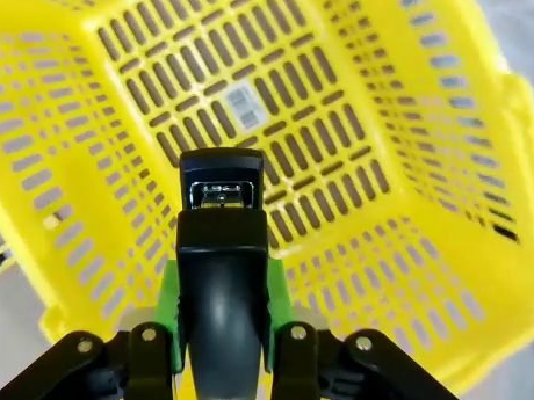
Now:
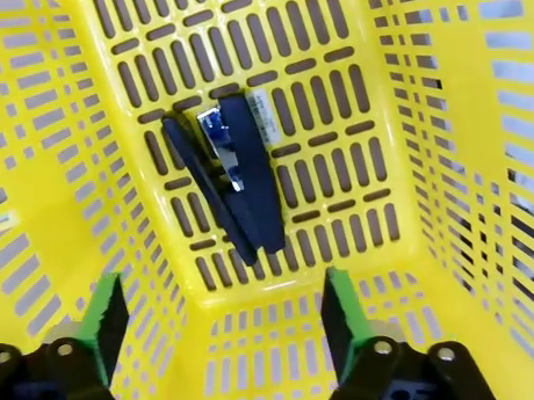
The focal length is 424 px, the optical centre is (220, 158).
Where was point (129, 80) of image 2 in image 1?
[137, 93]
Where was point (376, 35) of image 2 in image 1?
[327, 17]
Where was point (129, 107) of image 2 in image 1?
[140, 114]
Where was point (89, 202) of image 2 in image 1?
[117, 187]
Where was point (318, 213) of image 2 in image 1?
[314, 178]
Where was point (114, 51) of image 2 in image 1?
[121, 71]
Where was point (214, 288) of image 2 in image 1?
hidden
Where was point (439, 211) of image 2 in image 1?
[412, 149]
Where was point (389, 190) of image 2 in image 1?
[370, 147]
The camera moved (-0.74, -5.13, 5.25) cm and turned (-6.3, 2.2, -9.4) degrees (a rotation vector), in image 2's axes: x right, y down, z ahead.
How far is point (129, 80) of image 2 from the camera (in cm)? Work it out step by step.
In image 1: (137, 93)
Lens distortion: small
With the camera's turn undone = (137, 93) rotated by (6.3, -2.2, 9.4) degrees = (134, 29)
Shift in y = 29 - 80 = -51 px
Pixels from centre = 29 - 158 = -129 px
Depth = (focal length * move down - pixels from centre * move ahead) / shift = (424 * (-5.13) - (-129) * 5.25) / (-51) = (-2175.12 - (-677.25)) / (-51) = -1497.87 / (-51) = 29.4 cm
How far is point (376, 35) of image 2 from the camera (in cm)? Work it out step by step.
In image 1: (327, 17)
Lens distortion: too large to triangulate
Estimated depth ~ 25.5 cm
